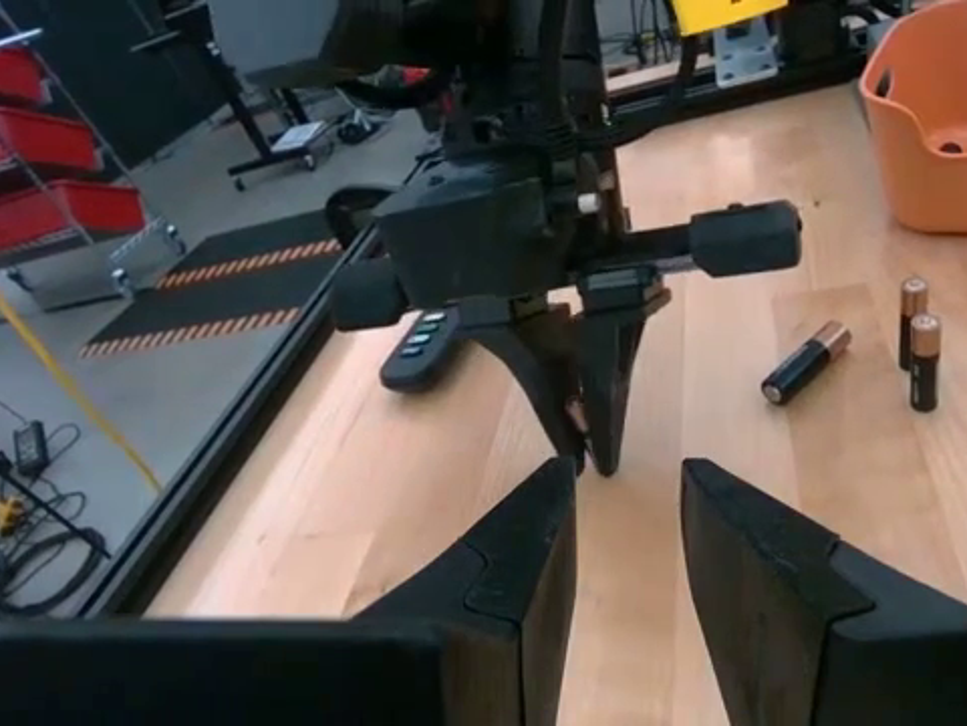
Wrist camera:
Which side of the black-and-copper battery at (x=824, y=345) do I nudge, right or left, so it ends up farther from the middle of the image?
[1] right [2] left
2
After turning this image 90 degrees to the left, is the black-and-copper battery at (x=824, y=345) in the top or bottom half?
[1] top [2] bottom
1
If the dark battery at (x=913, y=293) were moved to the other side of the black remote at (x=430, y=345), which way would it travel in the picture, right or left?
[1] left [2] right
1
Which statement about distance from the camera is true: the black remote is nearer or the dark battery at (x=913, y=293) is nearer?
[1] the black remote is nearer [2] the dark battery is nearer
2
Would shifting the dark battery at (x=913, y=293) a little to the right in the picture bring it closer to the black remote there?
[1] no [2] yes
1
